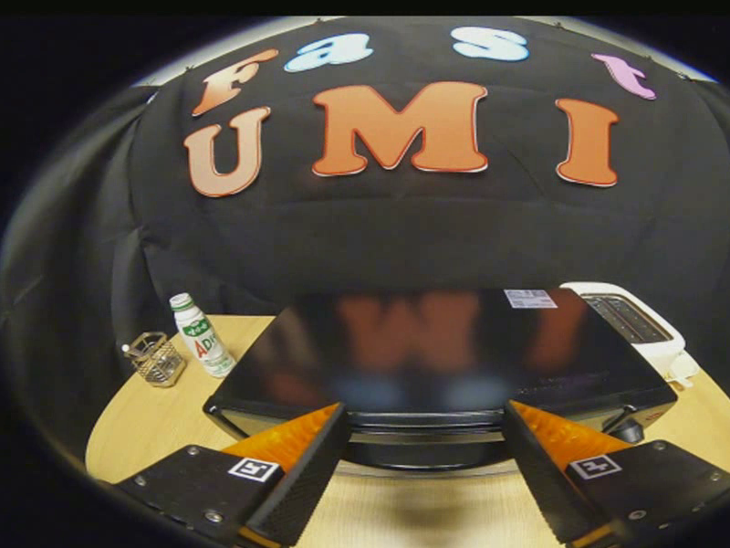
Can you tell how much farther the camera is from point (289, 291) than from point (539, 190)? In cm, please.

28 centimetres

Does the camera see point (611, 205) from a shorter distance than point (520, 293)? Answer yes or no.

no

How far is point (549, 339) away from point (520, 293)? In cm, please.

11 centimetres

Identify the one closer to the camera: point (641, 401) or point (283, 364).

point (641, 401)

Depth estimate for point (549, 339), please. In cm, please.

22 centimetres

